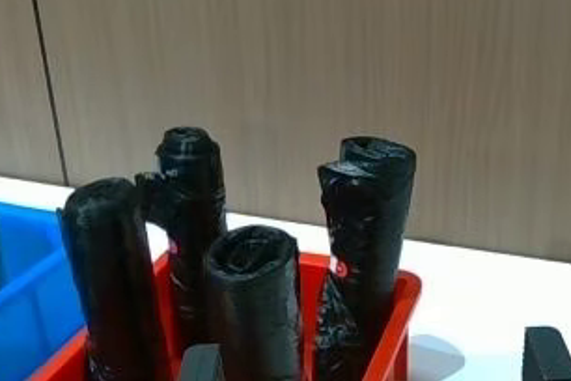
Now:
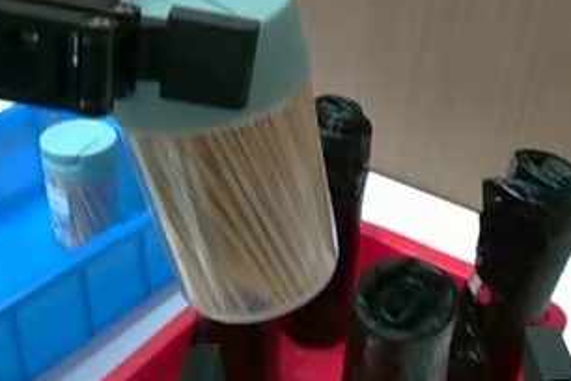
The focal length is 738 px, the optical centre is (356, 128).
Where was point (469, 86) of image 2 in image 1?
[317, 115]
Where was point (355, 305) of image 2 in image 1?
[208, 267]
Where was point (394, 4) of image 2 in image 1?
[238, 56]
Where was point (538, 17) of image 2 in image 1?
[361, 42]
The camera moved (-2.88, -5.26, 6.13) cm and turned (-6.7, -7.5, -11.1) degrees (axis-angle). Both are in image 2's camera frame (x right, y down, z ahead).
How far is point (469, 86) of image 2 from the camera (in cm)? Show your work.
Same point in image 1: (317, 115)
Lens distortion: small
With the camera's turn undone = (317, 115) rotated by (6.7, 7.5, 11.1) degrees = (425, 30)
Parallax in y = 30 - 86 = -56 px
Pixels from centre = 30 - 128 = -98 px
Depth = (focal length * move down - pixels from centre * move ahead) / parallax = (738 * (-5.26) - (-98) * 6.13) / (-56) = (-3881.88 - (-600.74)) / (-56) = -3281.14 / (-56) = 58.6 cm
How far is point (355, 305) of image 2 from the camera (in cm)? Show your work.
Same point in image 1: (208, 267)
Lens distortion: small
With the camera's turn undone = (208, 267) rotated by (6.7, 7.5, 11.1) degrees = (292, 157)
Parallax in y = 157 - 305 = -148 px
Pixels from centre = 157 - 128 = 29 px
Depth = (focal length * move down - pixels from centre * move ahead) / parallax = (738 * (-5.26) - 29 * 6.13) / (-148) = (-3881.88 - 177.77) / (-148) = -4059.65 / (-148) = 27.4 cm
